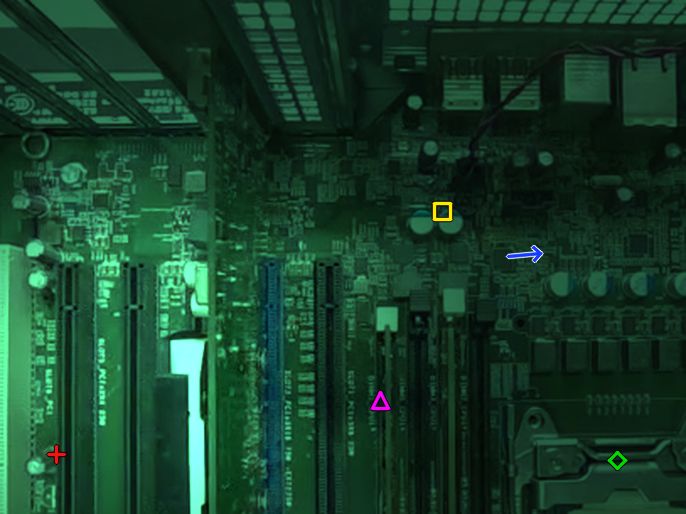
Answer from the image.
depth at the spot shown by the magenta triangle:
21.6 centimeters
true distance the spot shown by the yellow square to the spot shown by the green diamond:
9.9 centimeters
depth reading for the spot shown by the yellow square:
21.4 centimeters
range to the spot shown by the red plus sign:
21.6 centimeters
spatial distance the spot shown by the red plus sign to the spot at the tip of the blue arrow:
16.9 centimeters
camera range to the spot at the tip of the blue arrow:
21.9 centimeters
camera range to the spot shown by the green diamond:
20.5 centimeters
